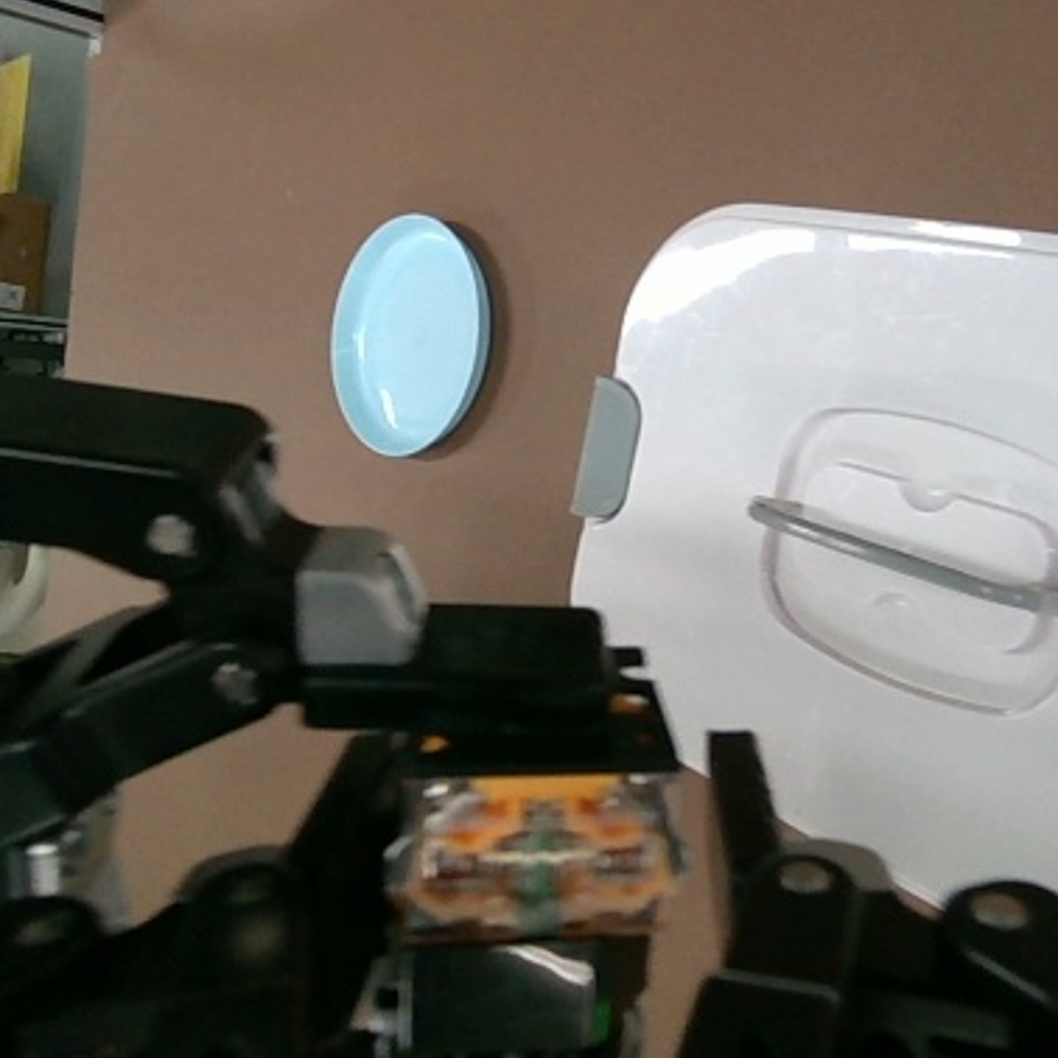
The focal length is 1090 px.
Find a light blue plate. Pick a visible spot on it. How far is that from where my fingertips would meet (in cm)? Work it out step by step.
Where the fingertips would meet: at (553, 784), depth ≈ 16.4 cm
Light blue plate: at (410, 317), depth ≈ 80.9 cm
Ahead = object depth − fingertip depth = 80.9 − 16.4 = 64.5 cm
Right of the fingertips ≈ -14.9 cm
Down from the fingertips ≈ -11.4 cm
Distance = √(ahead² + right² + down²) = √(64.5² + (-14.9)² + (-11.4)²) = 67.2 cm
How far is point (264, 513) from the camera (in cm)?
14.9
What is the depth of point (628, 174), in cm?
69.3
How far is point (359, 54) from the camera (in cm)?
89.9
